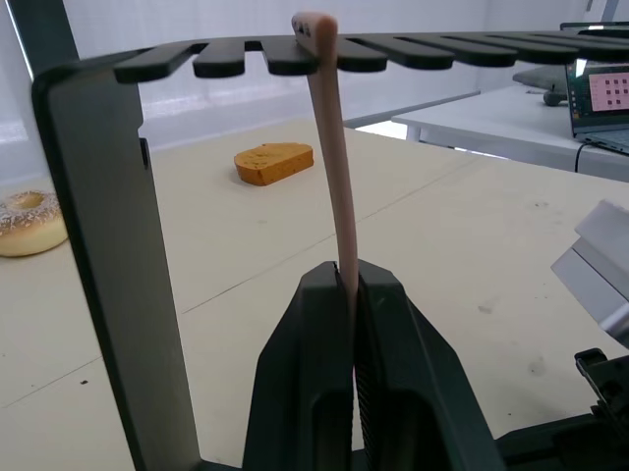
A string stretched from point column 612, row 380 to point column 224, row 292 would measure 228 millimetres.
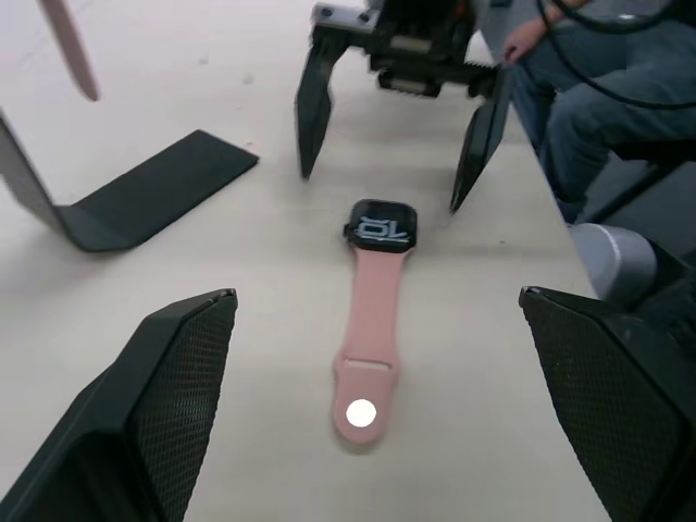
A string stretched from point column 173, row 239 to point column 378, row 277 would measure 113 millimetres.
